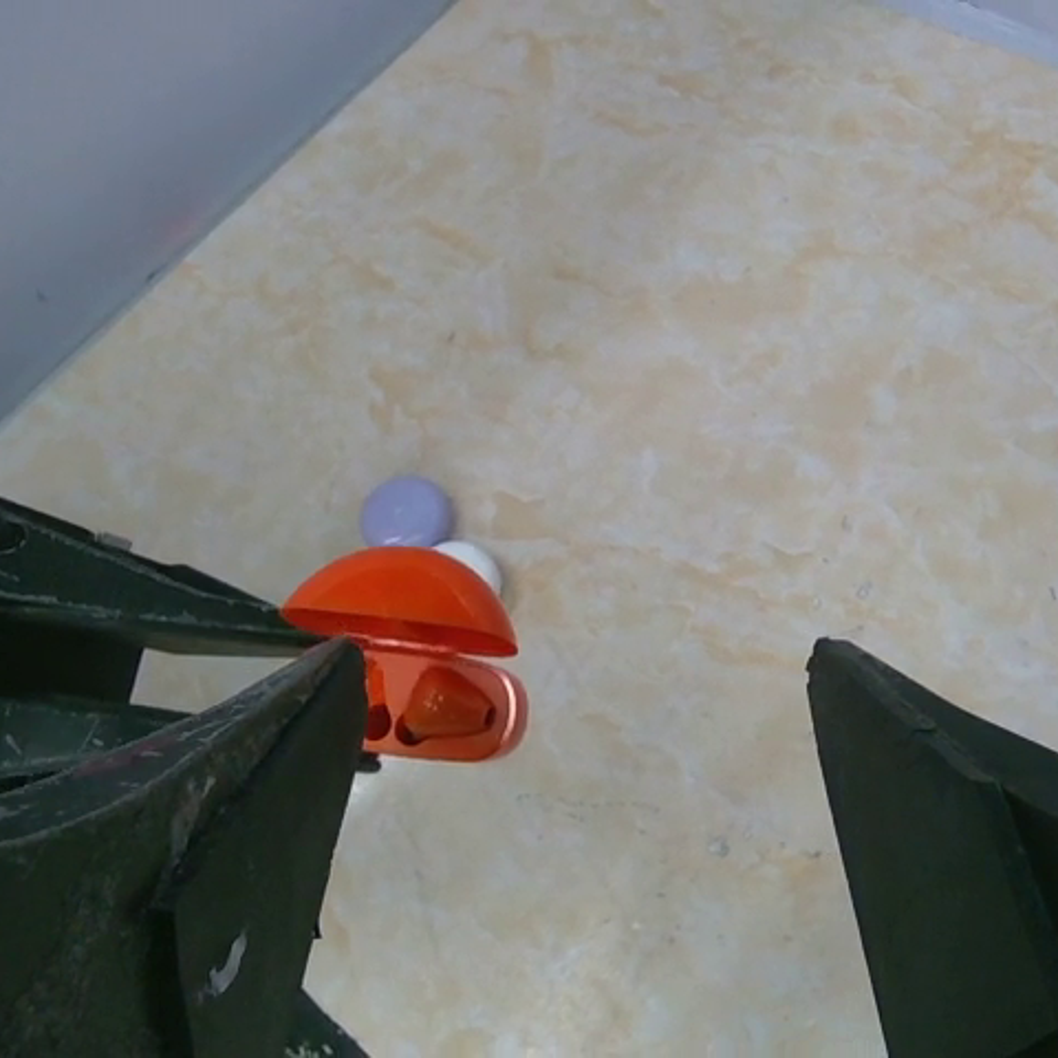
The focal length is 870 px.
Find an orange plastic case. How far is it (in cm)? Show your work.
Location: (411, 605)
Edge pixels: (357, 552), (483, 759)
Size in pixels = sqrt((483 - 357)^2 + (759 - 552)^2) = 242 px
Physical size ≈ 4.7 cm
Distance from the camera = focal length * physical size / size in pixels = 870 * 4.7 / 242 = 16.9 cm
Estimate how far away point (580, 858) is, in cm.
40.3
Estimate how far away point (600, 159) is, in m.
0.584
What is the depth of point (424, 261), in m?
0.565
